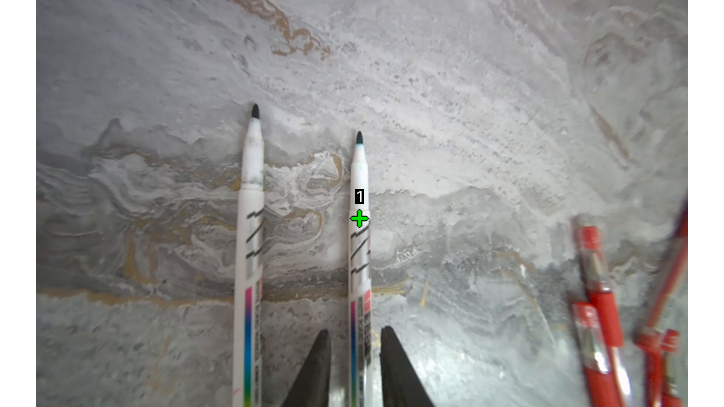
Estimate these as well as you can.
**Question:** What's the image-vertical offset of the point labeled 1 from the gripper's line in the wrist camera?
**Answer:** 3.8 cm up

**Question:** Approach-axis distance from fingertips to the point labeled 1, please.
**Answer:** Approx. 2.7 cm

